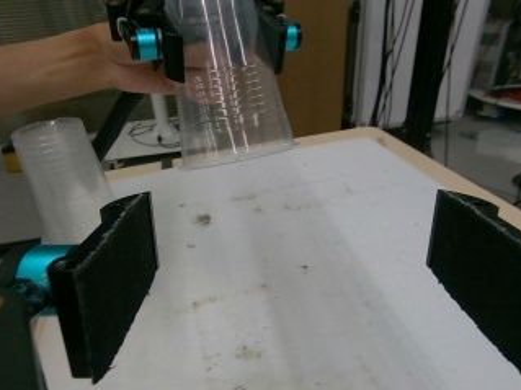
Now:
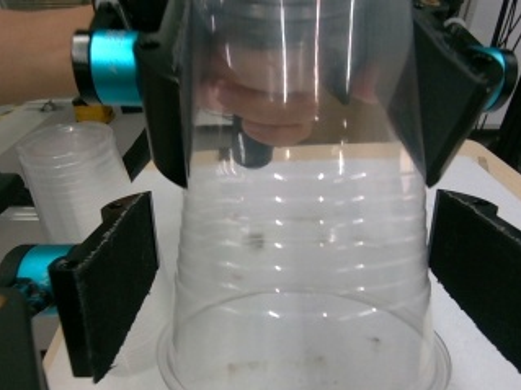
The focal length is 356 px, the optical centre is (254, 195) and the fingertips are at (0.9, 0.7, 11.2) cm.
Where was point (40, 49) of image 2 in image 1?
[22, 70]
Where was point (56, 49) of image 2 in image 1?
[37, 68]
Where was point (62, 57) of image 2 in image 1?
[44, 74]
